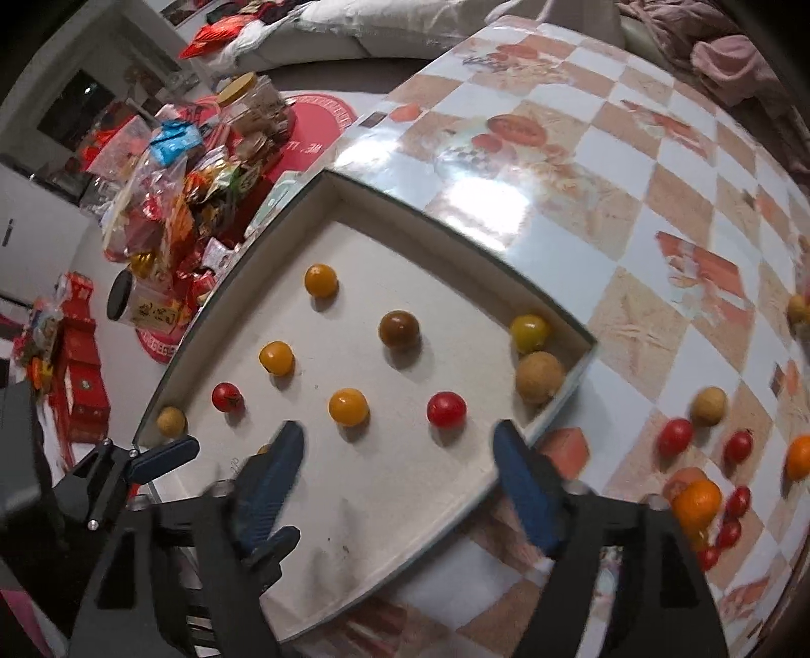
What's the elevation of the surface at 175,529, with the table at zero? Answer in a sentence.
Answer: Its height is 12.8 centimetres.
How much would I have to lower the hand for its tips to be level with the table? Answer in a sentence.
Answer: I'd estimate 4.7 centimetres.
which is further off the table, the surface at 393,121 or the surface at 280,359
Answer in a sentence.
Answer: It's the surface at 280,359.
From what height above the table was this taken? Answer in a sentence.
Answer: It's 17.6 centimetres up.
